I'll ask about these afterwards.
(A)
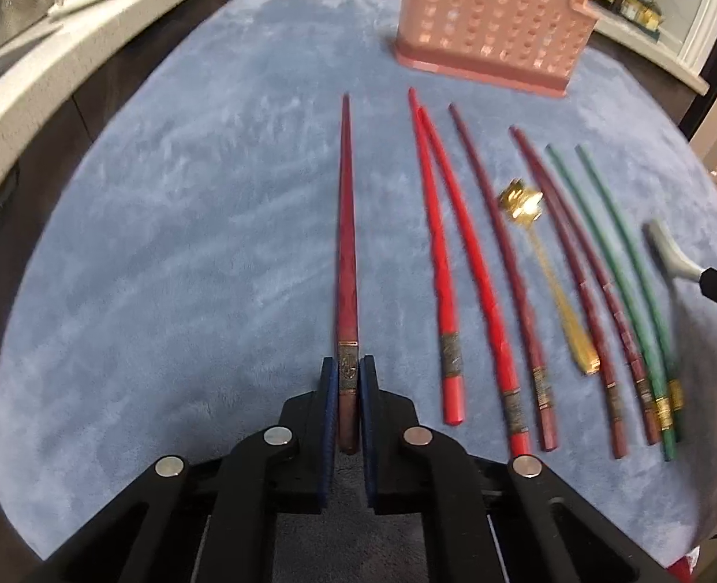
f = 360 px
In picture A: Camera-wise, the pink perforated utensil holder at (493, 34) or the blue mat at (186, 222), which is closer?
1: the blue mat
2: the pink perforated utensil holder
1

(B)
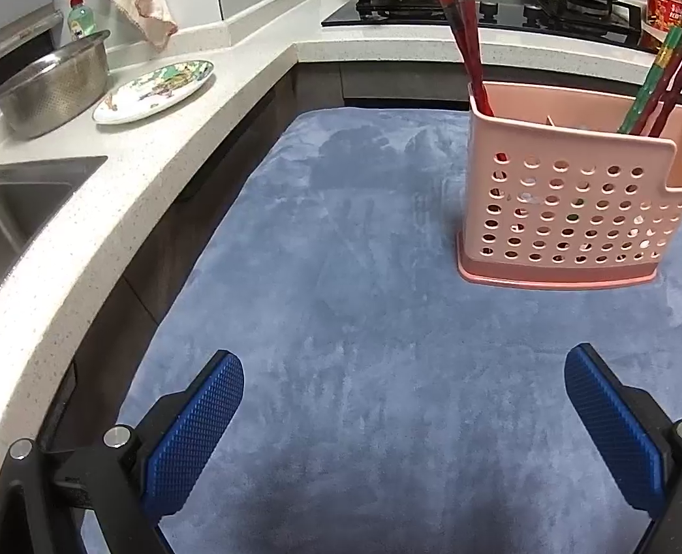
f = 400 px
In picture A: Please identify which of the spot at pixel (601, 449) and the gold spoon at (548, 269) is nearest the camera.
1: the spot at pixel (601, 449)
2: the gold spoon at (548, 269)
1

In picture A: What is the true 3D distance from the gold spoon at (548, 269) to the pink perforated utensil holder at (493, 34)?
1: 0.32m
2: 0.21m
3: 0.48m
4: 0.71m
2

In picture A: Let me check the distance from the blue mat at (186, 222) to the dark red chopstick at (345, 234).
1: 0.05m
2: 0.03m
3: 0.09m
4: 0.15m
3

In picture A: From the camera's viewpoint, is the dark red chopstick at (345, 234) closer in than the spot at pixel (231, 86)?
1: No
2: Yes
2

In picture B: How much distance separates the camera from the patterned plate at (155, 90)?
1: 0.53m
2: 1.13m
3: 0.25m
1

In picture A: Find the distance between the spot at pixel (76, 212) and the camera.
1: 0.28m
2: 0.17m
2

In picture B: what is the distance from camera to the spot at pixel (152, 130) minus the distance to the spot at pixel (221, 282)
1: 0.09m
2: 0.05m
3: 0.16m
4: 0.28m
1

